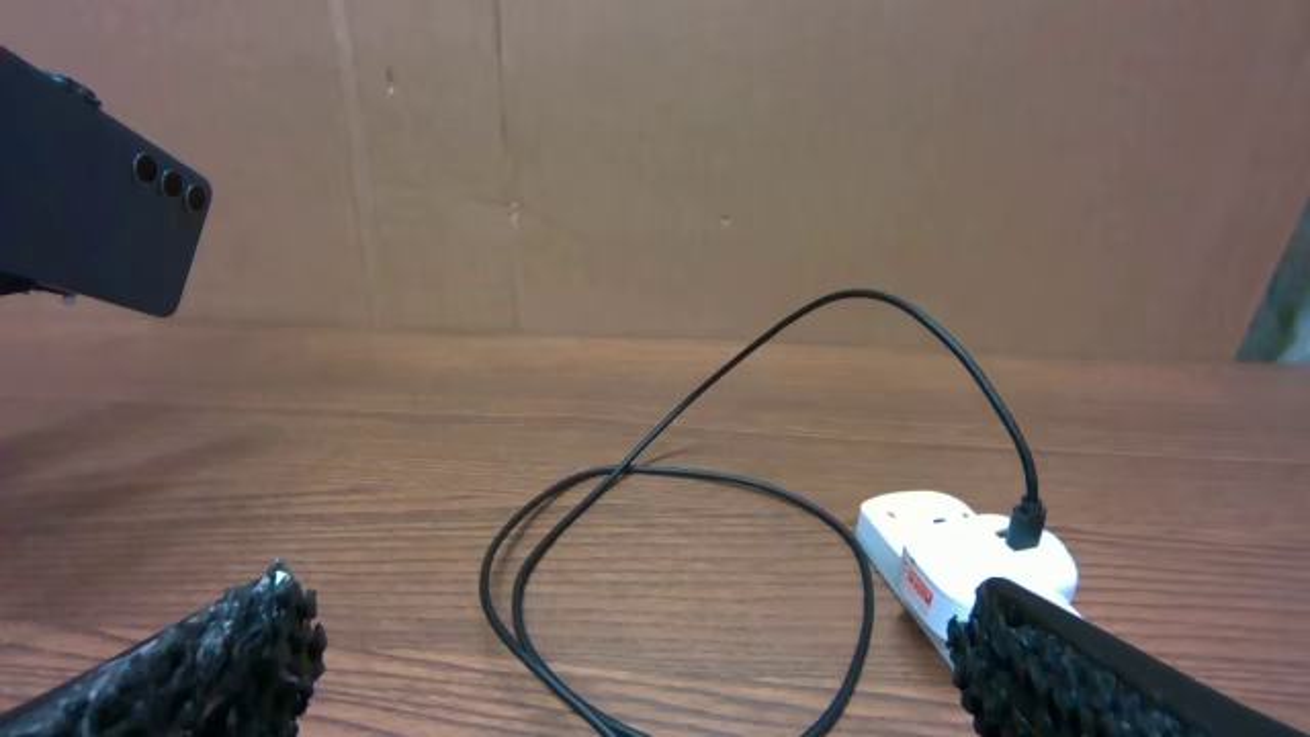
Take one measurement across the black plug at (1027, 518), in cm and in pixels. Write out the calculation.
True span ≈ 2.2 cm
Edges: (1020, 549), (1032, 501)
Span in pixels = √((1032 - 1020)² + (549 - 501)²) = 49 px
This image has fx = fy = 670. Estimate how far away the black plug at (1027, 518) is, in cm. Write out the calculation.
Distance from the camera = focal length × true span / span in pixels = 670 × 2.2 / 49 = 30.1 cm
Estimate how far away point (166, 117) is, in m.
0.587
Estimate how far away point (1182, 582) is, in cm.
34.7
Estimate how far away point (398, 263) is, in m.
0.627
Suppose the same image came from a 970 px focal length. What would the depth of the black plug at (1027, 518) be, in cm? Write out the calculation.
Distance from the camera = focal length × true span / span in pixels = 970 × 2.2 / 49 = 43.6 cm
